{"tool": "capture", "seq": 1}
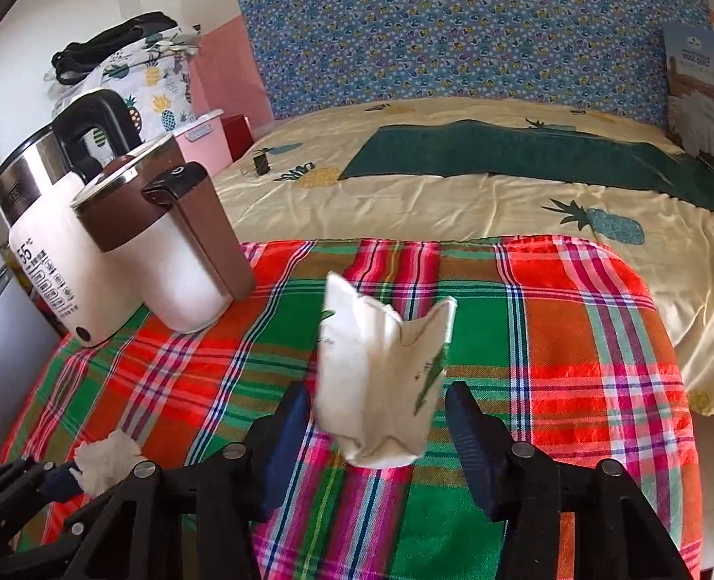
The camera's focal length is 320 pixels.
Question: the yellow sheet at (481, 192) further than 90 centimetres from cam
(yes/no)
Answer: no

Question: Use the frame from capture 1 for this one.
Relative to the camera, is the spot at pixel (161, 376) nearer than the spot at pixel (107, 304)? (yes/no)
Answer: yes

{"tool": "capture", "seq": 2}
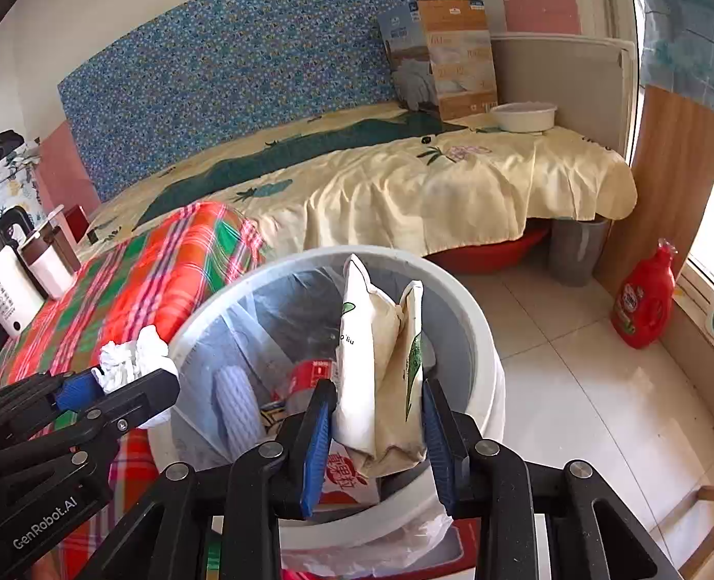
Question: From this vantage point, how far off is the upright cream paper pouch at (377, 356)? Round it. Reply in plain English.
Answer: The camera's distance to the upright cream paper pouch at (377, 356) comes out to 12 centimetres.

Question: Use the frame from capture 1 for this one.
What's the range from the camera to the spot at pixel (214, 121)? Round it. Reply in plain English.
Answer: The spot at pixel (214, 121) lies at roughly 94 centimetres from the camera.

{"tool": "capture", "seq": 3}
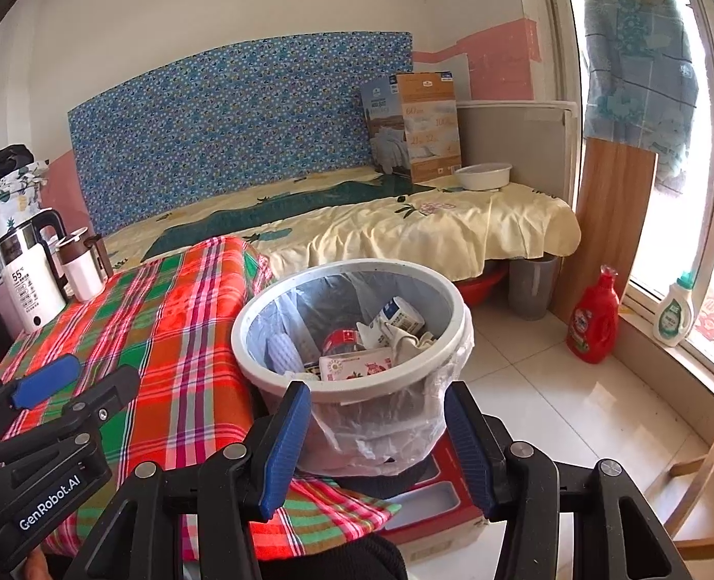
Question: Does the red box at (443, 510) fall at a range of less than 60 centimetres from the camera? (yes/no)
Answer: yes

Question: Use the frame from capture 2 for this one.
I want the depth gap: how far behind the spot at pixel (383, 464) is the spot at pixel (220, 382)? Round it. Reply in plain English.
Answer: The depth of the spot at pixel (220, 382) exceeds that of the spot at pixel (383, 464) by 14 centimetres.

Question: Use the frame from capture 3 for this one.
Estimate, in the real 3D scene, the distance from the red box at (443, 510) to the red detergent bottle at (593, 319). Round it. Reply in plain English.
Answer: The actual distance between the red box at (443, 510) and the red detergent bottle at (593, 319) is close to 78 centimetres.

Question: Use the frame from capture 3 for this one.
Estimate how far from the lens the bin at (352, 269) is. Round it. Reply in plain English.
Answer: The camera's distance to the bin at (352, 269) comes out to 43 centimetres.

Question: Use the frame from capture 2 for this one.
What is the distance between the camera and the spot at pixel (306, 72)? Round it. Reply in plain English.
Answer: The camera's distance to the spot at pixel (306, 72) comes out to 120 centimetres.

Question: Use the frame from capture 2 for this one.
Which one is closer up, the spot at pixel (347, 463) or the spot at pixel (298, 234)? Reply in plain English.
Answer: Between the spot at pixel (347, 463) and the spot at pixel (298, 234), the one closer to the camera is the spot at pixel (347, 463).

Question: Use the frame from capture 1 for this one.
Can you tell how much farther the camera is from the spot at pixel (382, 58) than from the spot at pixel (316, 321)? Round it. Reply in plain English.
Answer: Depth-wise, the spot at pixel (382, 58) exceeds the spot at pixel (316, 321) by 76 centimetres.

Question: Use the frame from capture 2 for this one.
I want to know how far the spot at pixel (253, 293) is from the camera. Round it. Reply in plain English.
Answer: The estimated depth of the spot at pixel (253, 293) from the camera is 28 centimetres.

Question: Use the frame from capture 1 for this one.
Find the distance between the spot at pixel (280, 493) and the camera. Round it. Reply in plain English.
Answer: The depth of the spot at pixel (280, 493) is 7 centimetres.

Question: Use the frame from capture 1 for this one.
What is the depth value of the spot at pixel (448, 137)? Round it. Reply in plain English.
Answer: The estimated depth of the spot at pixel (448, 137) from the camera is 69 centimetres.

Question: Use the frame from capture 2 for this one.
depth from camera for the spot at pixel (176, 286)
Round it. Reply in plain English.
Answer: The photo places the spot at pixel (176, 286) at a depth of 30 centimetres.

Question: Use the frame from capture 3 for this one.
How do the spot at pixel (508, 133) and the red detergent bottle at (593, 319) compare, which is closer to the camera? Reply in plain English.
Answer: Of the two, the spot at pixel (508, 133) and the red detergent bottle at (593, 319), the one nearest the camera is the red detergent bottle at (593, 319).

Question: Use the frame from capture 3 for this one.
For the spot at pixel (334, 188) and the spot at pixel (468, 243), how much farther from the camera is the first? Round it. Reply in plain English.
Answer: The range offset of the spot at pixel (334, 188) beyond the spot at pixel (468, 243) is 58 centimetres.

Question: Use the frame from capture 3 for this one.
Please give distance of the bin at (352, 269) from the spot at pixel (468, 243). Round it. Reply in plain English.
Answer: Straight-line distance, the bin at (352, 269) to the spot at pixel (468, 243): 48 centimetres.

